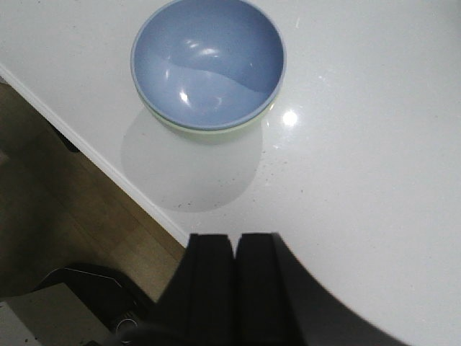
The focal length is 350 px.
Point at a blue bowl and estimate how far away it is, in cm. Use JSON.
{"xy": [209, 57], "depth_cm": 36.7}
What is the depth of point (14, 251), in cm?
109.3
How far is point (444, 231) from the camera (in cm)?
32.4
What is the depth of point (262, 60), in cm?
34.2
